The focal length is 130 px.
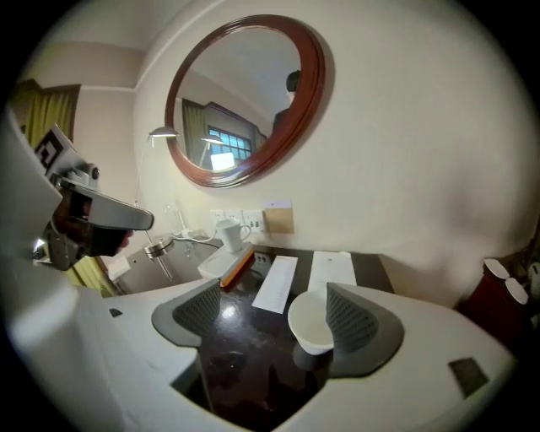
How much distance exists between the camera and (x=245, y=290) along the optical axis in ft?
0.98

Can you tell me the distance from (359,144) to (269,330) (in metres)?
0.49

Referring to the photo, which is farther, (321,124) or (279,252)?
(279,252)

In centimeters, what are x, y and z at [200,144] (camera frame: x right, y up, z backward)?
(-31.1, 31.6, -46.2)

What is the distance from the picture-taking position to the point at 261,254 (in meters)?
0.44

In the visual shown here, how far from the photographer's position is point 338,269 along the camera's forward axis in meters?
0.32

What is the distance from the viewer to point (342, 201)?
1.135 feet

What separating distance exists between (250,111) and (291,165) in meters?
0.23

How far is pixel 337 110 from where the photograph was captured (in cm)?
26.4

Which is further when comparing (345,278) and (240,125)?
(240,125)

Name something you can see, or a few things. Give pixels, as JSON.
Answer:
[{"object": "cup", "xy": [313, 321]}]

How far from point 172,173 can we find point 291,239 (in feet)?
2.44

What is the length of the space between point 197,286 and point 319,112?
436 millimetres

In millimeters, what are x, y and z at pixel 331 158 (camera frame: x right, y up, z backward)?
(164, 167, -319)

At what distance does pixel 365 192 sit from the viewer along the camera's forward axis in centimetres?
31.2

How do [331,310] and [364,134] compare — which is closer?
[331,310]

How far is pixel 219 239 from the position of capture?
598mm

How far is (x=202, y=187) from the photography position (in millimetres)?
541
